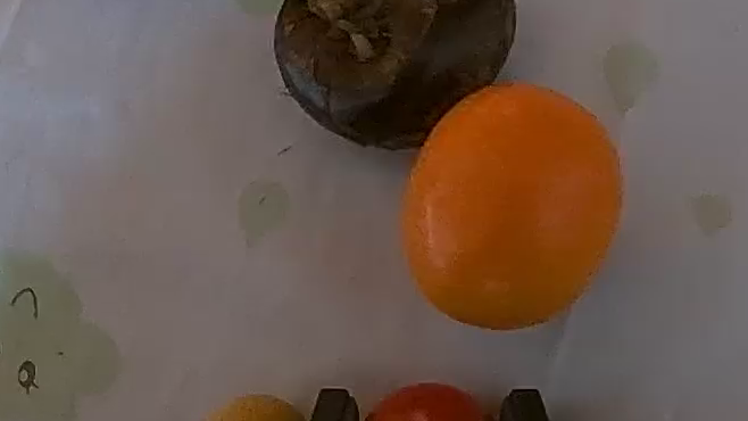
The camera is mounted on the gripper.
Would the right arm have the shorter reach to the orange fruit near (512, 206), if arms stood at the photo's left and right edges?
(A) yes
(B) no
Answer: A
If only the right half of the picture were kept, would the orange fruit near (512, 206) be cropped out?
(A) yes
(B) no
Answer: B
